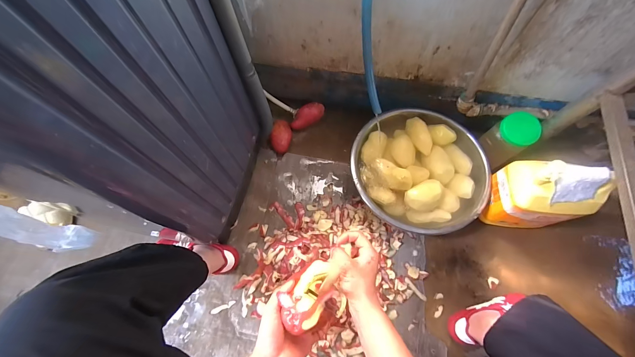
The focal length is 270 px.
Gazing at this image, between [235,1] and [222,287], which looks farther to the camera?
[222,287]

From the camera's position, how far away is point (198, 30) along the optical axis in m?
0.44

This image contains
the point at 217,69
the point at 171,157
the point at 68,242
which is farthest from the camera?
the point at 217,69

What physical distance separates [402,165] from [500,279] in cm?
42.8

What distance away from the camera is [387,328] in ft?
1.18

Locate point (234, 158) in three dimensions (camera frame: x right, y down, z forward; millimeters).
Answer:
(-206, -48, 671)

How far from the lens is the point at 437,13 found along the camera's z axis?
0.59 metres

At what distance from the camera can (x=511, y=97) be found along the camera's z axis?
0.76 metres

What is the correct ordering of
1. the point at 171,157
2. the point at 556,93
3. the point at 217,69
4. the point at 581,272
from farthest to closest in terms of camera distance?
1. the point at 581,272
2. the point at 556,93
3. the point at 217,69
4. the point at 171,157

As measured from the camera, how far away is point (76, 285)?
35.6cm

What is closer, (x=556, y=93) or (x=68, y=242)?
(x=68, y=242)

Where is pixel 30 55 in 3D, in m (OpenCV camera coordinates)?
(-0.255, -0.110, 0.241)

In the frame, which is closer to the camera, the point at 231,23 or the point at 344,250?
the point at 344,250

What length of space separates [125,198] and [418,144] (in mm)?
730

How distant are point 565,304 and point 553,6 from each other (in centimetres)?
80.5

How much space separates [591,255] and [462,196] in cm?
45.4

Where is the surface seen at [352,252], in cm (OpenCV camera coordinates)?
(5.6, 11.8, 43.2)

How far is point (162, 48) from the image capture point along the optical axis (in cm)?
37.7

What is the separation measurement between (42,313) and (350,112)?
0.83 metres

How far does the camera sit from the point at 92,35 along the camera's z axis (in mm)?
284

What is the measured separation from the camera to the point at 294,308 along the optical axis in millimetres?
382

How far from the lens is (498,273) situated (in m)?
0.78

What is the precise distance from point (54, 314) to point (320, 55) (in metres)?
0.74
